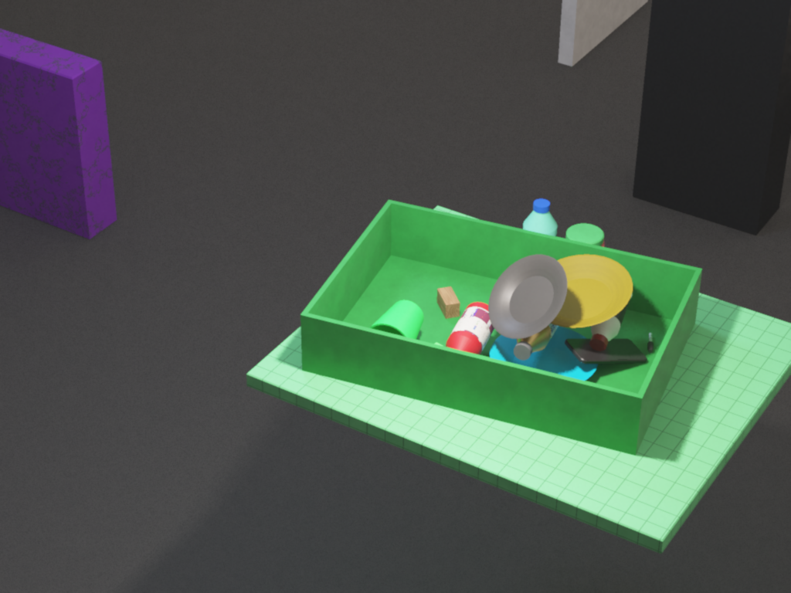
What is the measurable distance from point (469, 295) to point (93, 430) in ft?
4.00

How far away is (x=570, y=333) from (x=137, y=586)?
114.1cm

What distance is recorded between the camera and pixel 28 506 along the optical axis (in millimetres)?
3901

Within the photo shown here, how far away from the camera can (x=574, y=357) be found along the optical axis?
3122mm

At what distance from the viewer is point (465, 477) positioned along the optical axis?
3.99 meters

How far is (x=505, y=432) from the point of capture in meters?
2.97

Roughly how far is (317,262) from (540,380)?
1.85 m

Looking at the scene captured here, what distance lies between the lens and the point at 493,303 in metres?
3.10

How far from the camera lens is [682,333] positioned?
3.10 m

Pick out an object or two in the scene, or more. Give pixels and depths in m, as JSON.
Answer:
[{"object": "block", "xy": [448, 303], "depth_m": 3.210}, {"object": "bottle", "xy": [472, 330], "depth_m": 3.047}]

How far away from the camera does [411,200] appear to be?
4.95 meters

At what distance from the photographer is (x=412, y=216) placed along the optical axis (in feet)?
10.90

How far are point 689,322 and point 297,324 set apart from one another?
1.52 metres

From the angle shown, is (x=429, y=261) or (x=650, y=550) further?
(x=650, y=550)

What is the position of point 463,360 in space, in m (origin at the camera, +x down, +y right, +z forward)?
(0.107, 0.113, 2.948)

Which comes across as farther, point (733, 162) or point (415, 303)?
point (733, 162)

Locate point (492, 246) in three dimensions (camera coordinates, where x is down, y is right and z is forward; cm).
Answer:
(-9.2, 17.9, 329.0)

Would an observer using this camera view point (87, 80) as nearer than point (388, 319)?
No
